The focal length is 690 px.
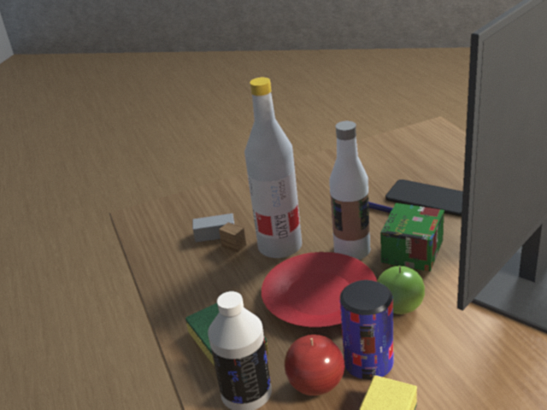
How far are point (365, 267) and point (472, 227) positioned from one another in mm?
347

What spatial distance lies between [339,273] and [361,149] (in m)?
0.418

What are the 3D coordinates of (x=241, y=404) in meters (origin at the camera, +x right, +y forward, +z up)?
(-0.041, 0.879, -0.255)

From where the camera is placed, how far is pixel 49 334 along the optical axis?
2344mm

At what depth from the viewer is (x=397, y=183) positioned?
1.297m

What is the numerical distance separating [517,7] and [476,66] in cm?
8.8

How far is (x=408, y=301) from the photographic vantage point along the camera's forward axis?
97.2cm

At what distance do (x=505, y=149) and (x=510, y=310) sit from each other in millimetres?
317

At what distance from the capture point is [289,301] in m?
1.052

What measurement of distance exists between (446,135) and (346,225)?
47.3 cm

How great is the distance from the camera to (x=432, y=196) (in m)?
1.246

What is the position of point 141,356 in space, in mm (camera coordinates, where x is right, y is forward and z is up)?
(-425, 2209, -488)

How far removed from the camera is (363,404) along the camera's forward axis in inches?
32.77

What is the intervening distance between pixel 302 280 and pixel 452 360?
0.270 metres

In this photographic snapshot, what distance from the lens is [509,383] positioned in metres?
0.881

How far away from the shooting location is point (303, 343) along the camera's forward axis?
0.879 meters

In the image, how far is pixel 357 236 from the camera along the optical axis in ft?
3.612

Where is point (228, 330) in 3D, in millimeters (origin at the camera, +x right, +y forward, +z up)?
(-54, 827, -151)
